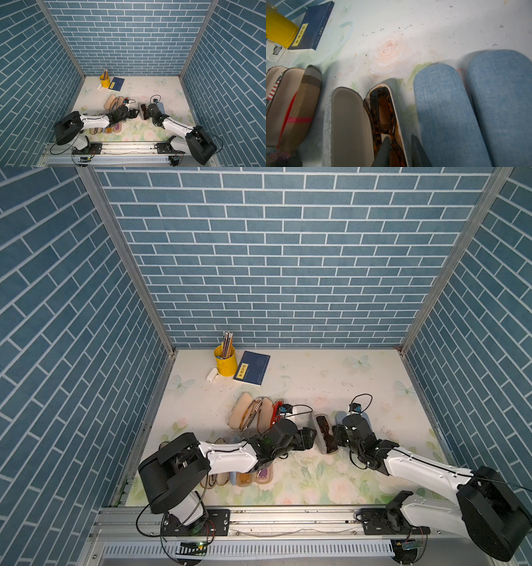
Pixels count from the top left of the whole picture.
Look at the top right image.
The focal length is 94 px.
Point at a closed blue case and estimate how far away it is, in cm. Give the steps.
Pixel: (467, 108)
Edge pixels: (420, 129), (474, 111)
Size in pixels = √((474 - 420)² + (129 - 111)²) = 57 px
Actual size ≈ 6.1 cm
Distance = focal length · actual size / size in pixels = 94 · 6.1 / 57 = 10.1 cm
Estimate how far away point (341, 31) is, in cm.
28.1
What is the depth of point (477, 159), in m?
0.087
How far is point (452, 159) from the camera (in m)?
0.092
